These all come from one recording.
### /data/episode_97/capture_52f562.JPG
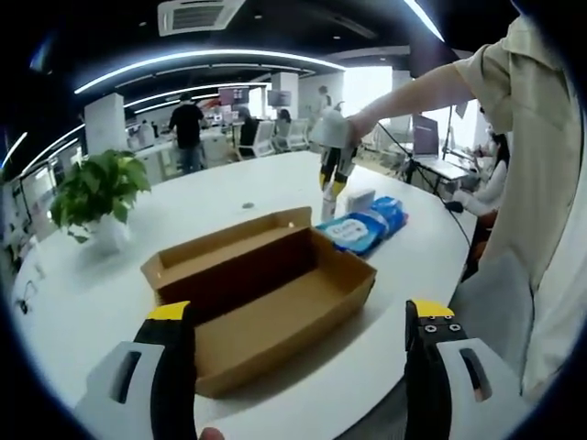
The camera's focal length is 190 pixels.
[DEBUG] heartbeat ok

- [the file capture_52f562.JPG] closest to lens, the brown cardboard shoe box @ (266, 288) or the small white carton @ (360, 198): The brown cardboard shoe box.
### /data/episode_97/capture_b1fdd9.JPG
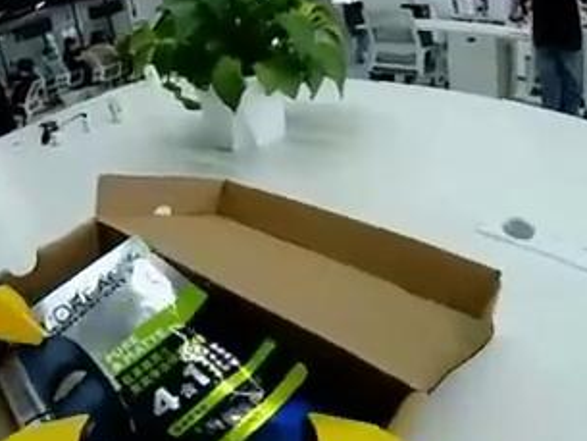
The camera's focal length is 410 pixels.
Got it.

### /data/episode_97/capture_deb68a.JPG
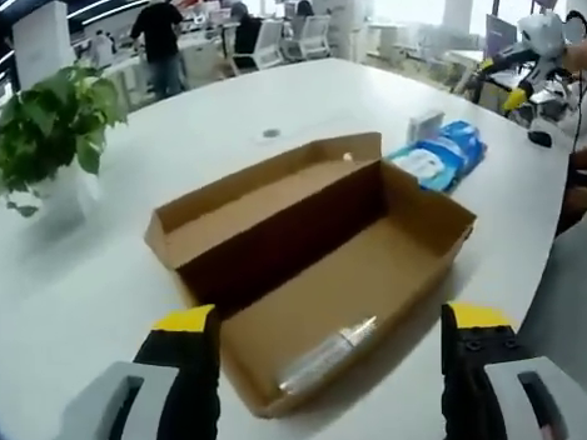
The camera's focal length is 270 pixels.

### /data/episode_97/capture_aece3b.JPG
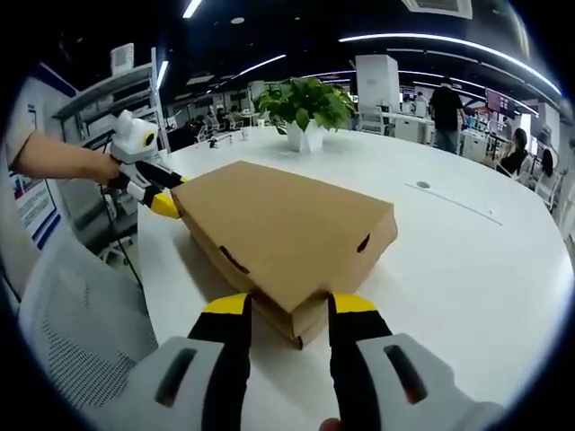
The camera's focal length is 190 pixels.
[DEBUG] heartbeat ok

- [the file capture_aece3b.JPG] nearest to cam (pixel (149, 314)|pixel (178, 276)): Pixel (149, 314).
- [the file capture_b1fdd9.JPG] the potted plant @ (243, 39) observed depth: 55 centimetres.
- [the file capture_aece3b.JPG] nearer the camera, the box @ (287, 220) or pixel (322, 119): The box @ (287, 220).
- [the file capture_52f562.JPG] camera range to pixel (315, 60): 381 centimetres.
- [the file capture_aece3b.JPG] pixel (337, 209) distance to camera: 16 centimetres.
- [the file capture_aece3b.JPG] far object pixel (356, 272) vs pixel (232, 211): Pixel (232, 211).
